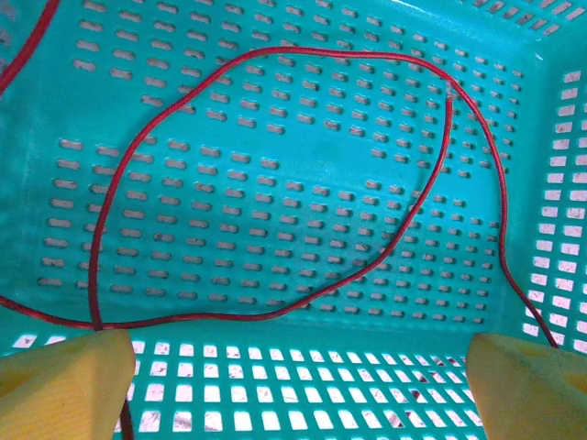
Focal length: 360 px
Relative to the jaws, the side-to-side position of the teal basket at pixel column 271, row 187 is 1.4 centimetres to the left.
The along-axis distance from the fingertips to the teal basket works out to 10.5 centimetres.
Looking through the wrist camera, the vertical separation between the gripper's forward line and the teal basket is 0.4 centimetres up.
